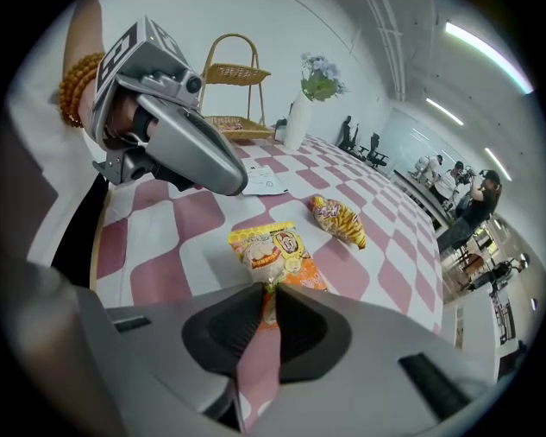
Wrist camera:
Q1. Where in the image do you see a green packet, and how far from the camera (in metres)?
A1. Not visible.

